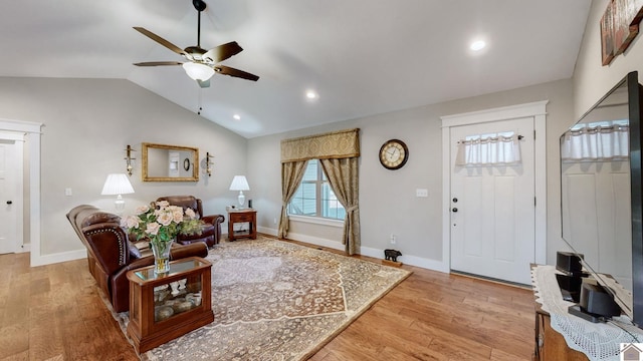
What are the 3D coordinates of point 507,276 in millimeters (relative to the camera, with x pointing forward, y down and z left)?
(3113, 1215, -2360)

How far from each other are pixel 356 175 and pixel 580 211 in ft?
9.98

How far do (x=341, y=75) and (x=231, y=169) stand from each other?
3.97 m

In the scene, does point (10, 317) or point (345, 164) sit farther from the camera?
point (345, 164)

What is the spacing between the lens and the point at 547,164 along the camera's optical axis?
289 cm

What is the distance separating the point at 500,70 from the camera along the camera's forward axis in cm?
282

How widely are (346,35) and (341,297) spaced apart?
286 centimetres

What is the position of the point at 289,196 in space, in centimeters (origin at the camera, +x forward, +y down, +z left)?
(545, 34, 70)

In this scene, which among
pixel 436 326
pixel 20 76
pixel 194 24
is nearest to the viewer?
pixel 436 326

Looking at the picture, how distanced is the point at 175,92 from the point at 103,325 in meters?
4.05

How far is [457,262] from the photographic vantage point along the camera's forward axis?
3449 mm

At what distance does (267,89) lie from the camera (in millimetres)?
4023

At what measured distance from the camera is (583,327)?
1079mm

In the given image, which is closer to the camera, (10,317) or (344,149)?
(10,317)

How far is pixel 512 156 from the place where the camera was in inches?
120

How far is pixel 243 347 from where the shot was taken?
6.28 ft

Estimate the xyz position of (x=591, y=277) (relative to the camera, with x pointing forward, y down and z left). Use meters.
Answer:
(1.54, 0.61, -1.69)

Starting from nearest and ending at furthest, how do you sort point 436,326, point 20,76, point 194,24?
point 436,326 → point 194,24 → point 20,76

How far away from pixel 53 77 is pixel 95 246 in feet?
12.1

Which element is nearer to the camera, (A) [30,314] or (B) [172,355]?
(B) [172,355]

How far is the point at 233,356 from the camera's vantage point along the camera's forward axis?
71.5 inches

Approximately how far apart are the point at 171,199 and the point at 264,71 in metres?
3.23

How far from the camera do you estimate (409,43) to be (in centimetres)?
264
